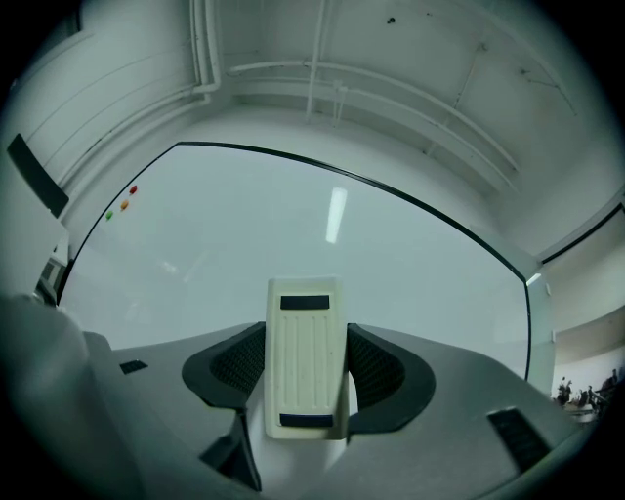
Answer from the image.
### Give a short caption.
Gripper facing a whiteboard

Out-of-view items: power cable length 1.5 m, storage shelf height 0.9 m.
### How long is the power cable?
The power cable is 1.5 m long.

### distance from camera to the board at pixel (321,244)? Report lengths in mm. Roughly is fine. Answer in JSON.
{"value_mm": 182}

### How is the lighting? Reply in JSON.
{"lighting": "dim indoor", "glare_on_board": true, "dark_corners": true}

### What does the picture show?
A fisheye view of a gripper holding a pale, ridged block with dark strips in front of a large whiteboard.

